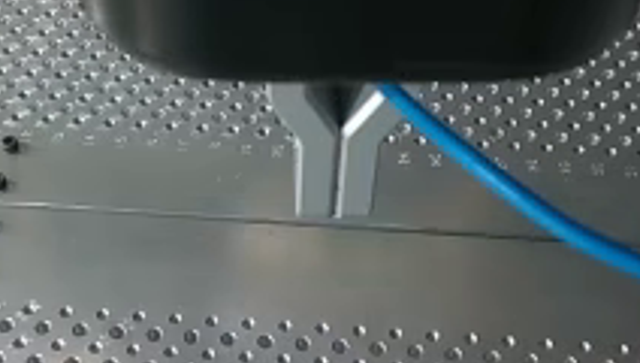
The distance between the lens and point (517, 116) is 60.9 cm.
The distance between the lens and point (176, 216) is 54.1 cm.
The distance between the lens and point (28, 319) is 49.1 cm.
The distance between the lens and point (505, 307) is 51.8 cm.
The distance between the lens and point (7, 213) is 53.3 cm.
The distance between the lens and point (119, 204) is 54.3 cm.
